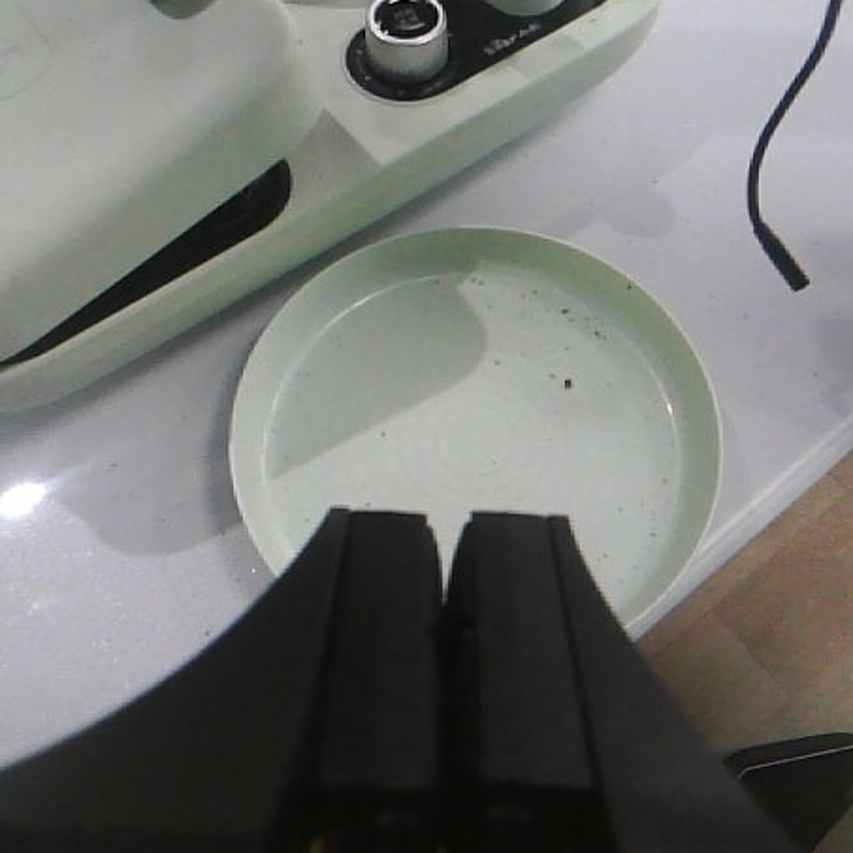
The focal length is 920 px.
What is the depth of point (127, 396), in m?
0.38
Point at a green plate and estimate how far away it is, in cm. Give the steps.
Location: (458, 371)
Opposite edges: (243, 375), (718, 453)
Size in the image = √((718 - 243)² + (453 - 375)²) = 481 px
Actual size ≈ 18.4 cm
Distance = focal length · actual size / size in the image = 920 · 18.4 / 481 = 35.2 cm
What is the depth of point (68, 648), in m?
0.33
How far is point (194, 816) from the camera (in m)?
0.06
